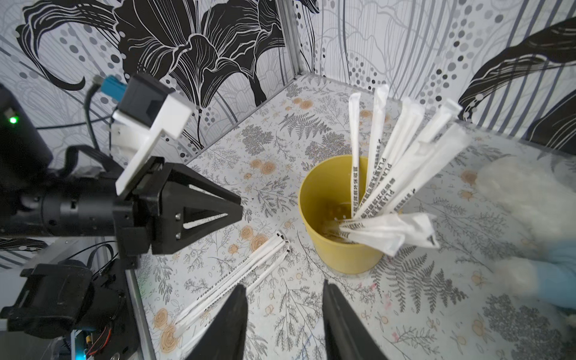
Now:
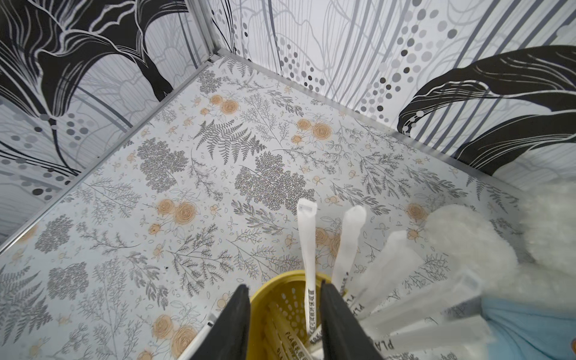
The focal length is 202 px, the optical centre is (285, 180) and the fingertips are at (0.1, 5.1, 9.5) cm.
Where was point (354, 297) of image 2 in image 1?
[384, 161]
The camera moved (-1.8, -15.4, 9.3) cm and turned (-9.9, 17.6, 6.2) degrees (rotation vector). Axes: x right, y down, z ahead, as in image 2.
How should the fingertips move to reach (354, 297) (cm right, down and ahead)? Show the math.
Match in image 1: (384, 161)
Lens distortion: small
With the camera's turn undone = (384, 161) rotated by (9.9, -17.6, -6.2) degrees = (313, 121)
Shift in y = 121 - 297 = -176 px
Pixels from centre = 121 - 180 = -59 px
Depth = (focal length * move down - pixels from centre * move ahead) / shift = (202 * (-15.4) - (-59) * 9.3) / (-176) = (-3110.8 - (-548.7)) / (-176) = -2562.1 / (-176) = 14.6 cm
Right of the camera ~ 5.0 cm
Down from the camera ~ 8.0 cm
Offset = (right, down, depth) - fingertips = (5.0, 8.0, 14.6) - (0.1, 5.1, 9.5) = (4.9, 2.9, 5.1) cm
Between the fingers? no
